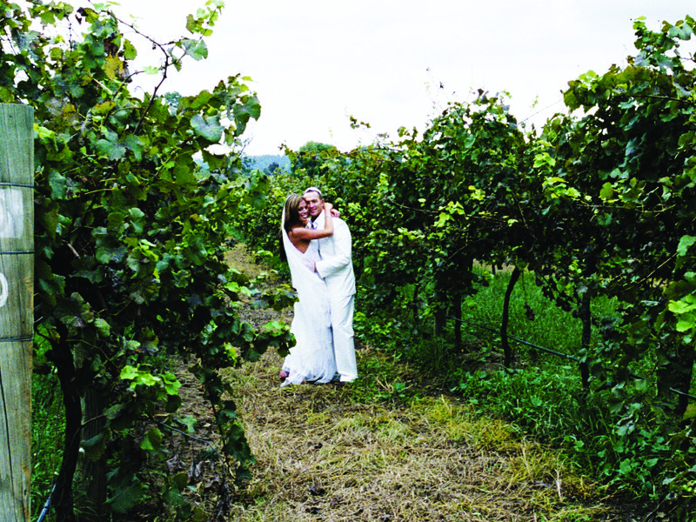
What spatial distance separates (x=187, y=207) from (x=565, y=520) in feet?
7.27

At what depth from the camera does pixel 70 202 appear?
69.4 inches

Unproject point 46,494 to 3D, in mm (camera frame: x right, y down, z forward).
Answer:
(-1356, 1051, 2983)

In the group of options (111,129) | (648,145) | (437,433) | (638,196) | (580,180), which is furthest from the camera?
(437,433)

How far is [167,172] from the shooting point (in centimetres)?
184

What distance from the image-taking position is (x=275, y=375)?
5724mm

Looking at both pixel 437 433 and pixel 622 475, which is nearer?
pixel 622 475

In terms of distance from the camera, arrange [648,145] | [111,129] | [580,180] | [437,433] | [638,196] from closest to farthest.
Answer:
[111,129], [638,196], [648,145], [580,180], [437,433]

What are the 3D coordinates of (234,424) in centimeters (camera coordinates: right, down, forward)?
(-38, 55, 224)

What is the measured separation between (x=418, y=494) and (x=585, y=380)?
53.2 inches

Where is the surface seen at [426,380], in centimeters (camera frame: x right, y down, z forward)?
(62, 95, 536)

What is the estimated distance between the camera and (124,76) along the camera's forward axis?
2366mm

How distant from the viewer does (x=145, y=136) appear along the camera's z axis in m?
1.86

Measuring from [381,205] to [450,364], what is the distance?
1.82 metres

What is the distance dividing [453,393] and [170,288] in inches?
131

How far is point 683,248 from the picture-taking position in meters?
2.13

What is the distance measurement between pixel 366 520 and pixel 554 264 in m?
1.87

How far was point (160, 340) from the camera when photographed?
2.24 metres

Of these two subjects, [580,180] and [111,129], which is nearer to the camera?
[111,129]

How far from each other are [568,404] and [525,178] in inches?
55.2

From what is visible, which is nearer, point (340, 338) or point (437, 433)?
point (437, 433)

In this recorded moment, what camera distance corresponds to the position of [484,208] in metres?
4.77

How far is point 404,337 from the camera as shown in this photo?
603 cm
